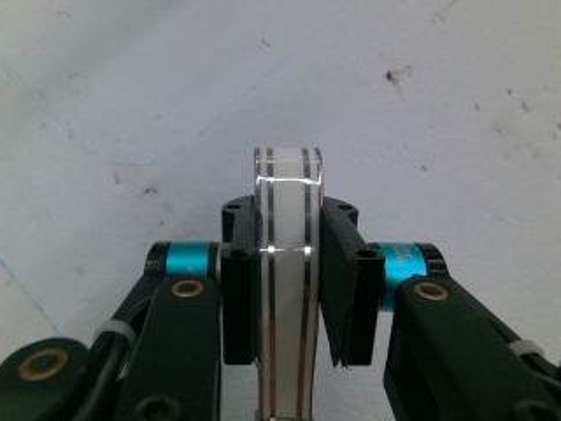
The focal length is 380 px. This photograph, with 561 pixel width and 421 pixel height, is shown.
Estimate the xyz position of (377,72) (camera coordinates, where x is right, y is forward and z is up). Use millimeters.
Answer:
(43, 173, 61)

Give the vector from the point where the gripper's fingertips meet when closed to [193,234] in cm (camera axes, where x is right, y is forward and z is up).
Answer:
(-3.5, 3.4, -0.2)

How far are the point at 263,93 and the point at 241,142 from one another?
0.025m

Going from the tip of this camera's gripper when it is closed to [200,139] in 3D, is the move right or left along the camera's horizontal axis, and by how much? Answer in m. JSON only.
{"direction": "left", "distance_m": 0.034}

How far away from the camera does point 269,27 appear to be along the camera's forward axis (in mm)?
175

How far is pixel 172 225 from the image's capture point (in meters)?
0.149

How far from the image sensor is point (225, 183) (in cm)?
15.5

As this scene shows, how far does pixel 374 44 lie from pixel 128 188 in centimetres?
12.6

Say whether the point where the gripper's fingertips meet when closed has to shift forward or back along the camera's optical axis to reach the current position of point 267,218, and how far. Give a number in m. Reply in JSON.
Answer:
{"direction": "back", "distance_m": 0.020}

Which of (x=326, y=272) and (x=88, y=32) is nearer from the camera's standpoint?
(x=326, y=272)

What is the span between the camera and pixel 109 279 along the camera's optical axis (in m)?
0.142

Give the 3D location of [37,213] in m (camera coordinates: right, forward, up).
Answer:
(-0.098, 0.146, -0.001)

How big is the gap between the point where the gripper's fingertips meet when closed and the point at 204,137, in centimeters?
6.8

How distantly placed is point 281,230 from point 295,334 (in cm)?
2.5

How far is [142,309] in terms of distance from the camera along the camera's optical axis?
0.069 m

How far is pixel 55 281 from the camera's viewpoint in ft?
0.459

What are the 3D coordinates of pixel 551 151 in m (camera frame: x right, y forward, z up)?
(0.113, 0.168, 0.025)

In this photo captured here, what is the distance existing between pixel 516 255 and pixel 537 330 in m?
0.028

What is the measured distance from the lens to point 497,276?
0.153 metres

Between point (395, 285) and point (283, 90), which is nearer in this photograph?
point (395, 285)

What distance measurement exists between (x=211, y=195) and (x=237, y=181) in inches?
0.48

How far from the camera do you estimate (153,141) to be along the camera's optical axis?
15.7cm

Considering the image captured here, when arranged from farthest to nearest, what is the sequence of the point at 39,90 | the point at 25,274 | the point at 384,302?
the point at 39,90, the point at 25,274, the point at 384,302

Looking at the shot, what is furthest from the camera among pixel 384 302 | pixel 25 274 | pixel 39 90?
pixel 39 90

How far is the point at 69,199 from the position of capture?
0.148m
